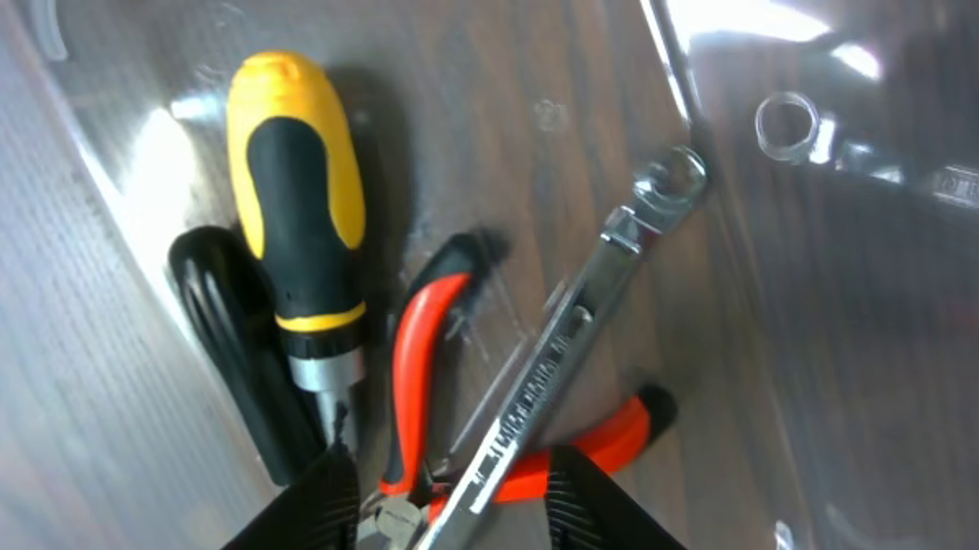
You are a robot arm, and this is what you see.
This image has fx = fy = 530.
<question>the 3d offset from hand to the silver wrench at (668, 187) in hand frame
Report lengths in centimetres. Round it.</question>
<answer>Right by 6 centimetres; up by 4 centimetres; forward by 8 centimetres.</answer>
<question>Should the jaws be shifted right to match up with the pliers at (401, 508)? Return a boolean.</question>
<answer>False</answer>
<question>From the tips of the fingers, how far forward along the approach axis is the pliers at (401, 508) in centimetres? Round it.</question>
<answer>5 centimetres.</answer>
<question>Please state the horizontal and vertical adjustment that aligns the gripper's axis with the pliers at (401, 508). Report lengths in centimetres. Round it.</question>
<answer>Left by 2 centimetres; down by 6 centimetres.</answer>
